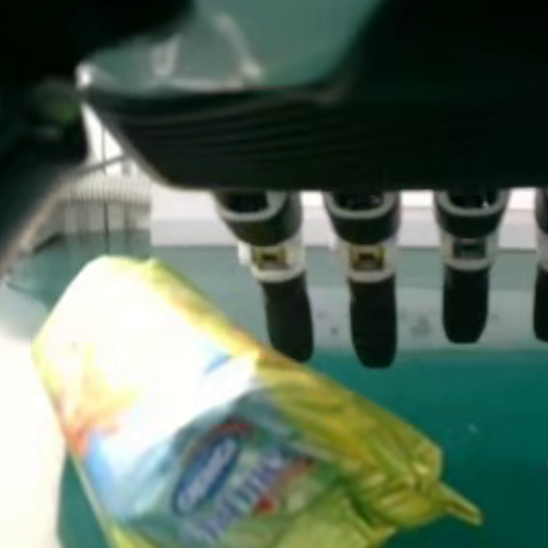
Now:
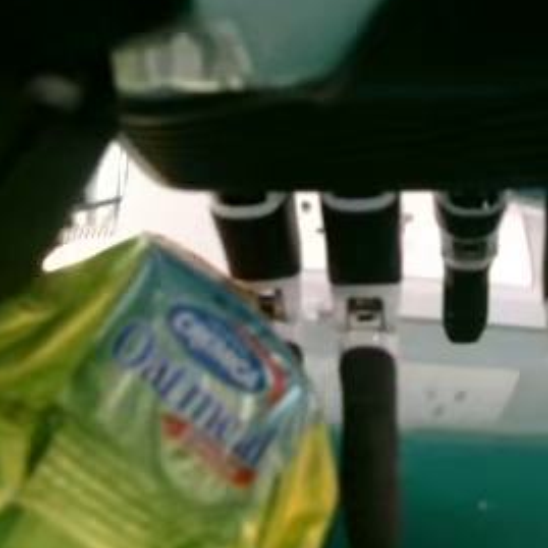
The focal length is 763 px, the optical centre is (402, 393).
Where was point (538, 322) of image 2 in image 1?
out of view
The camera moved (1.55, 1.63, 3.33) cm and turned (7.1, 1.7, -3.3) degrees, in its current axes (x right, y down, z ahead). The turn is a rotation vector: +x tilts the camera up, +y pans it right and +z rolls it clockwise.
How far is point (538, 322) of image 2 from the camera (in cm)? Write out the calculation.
Match in image 1: out of view, so can't triangulate
Depth by eye ≈ 55.1 cm
